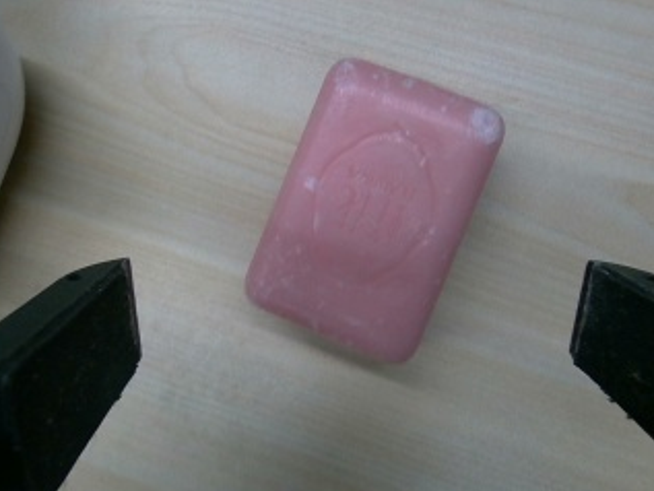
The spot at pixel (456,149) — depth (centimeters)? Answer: The depth is 11.7 centimeters.
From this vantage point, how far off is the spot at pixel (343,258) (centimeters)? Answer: About 12.2 centimeters.
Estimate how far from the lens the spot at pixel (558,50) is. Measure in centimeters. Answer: The spot at pixel (558,50) sits about 14.6 centimeters away.
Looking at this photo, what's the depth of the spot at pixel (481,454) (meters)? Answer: It's 0.148 meters away.
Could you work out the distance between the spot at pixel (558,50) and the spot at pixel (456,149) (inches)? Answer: It comes to 2.5 inches.
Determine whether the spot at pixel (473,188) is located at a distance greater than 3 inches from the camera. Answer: Yes.
